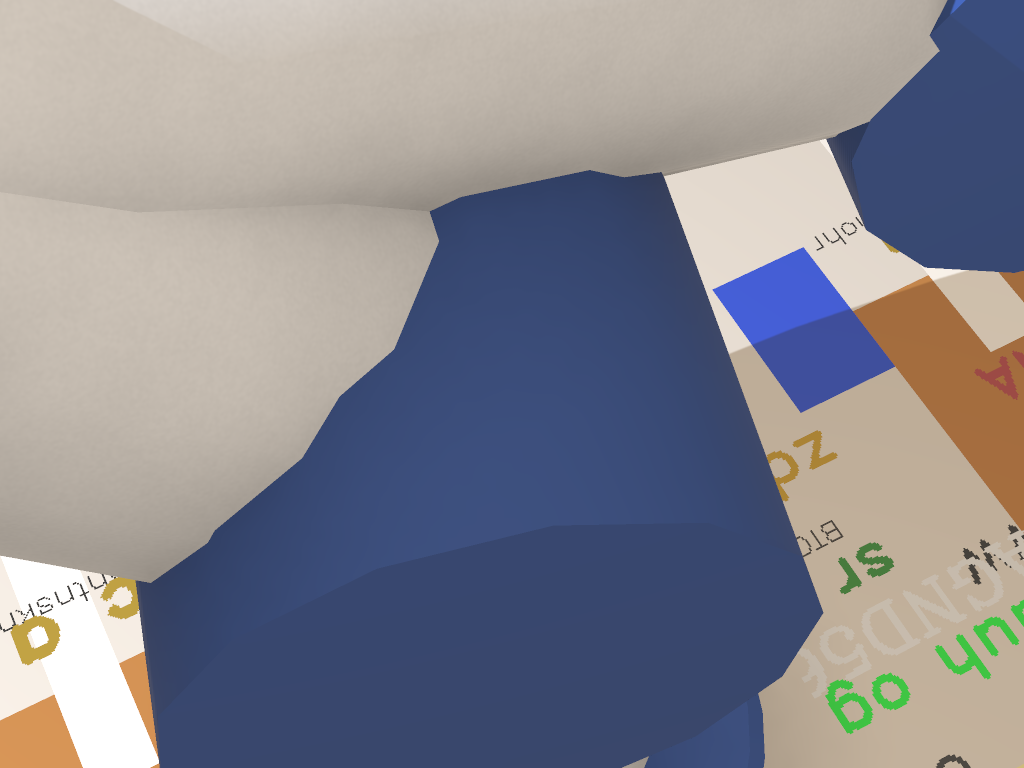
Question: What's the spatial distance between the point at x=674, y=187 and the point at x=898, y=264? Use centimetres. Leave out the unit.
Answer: 8

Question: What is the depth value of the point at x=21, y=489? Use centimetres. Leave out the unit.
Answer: 22

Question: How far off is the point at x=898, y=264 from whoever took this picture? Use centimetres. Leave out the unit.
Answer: 55

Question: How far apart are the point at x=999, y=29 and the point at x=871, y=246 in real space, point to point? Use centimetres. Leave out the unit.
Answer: 26

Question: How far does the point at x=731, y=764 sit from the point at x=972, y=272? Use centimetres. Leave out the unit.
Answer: 20

